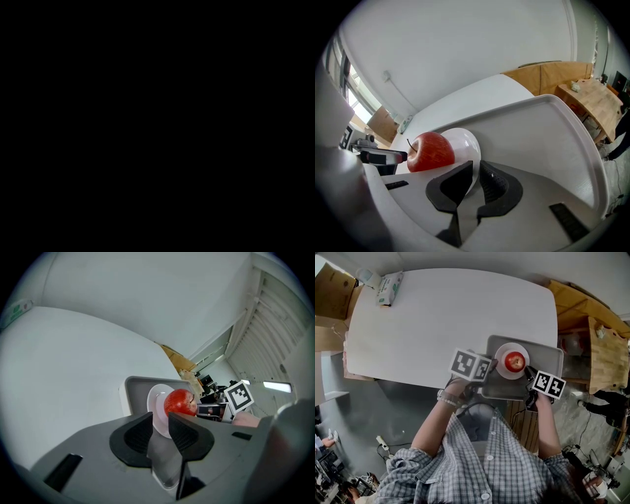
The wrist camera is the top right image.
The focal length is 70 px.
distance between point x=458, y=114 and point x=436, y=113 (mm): 180
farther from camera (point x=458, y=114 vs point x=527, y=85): point x=527, y=85
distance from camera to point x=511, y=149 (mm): 115
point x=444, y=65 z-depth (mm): 421
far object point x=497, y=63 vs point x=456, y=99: point x=497, y=63
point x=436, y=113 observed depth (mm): 376
